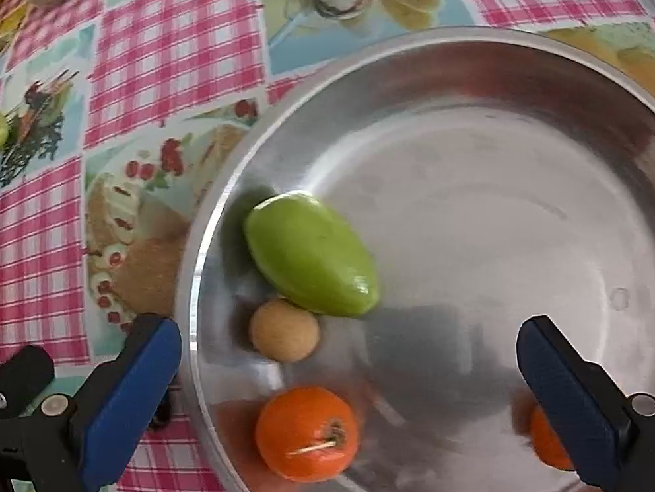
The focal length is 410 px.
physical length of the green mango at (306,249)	5.3 cm
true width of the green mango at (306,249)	3.6 cm
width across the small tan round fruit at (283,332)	2.7 cm
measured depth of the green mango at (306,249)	14.1 cm
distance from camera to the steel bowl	17.1 cm
